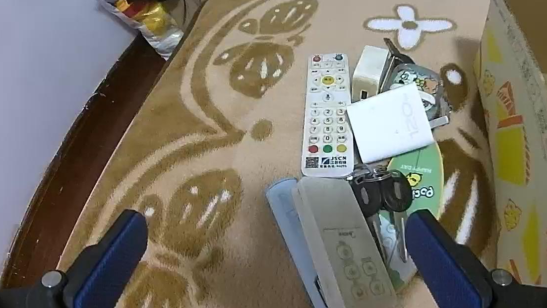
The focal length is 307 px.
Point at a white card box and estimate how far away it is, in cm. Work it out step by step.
Pixel: (393, 124)
Opposite edges: (380, 93), (400, 154)
Apparent size = sqrt((400 - 380)^2 + (154 - 93)^2) = 64 px
Physical size: about 5.1 cm
Distance = focal length * physical size / apparent size = 307 * 5.1 / 64 = 24.5 cm
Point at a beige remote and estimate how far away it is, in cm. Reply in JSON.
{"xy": [348, 249], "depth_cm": 18.7}
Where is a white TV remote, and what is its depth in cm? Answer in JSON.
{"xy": [327, 114], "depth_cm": 26.9}
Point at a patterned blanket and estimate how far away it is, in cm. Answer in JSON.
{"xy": [232, 296], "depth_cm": 20.9}
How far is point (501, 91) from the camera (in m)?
0.203
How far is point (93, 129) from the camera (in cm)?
101.0
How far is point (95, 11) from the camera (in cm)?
92.8
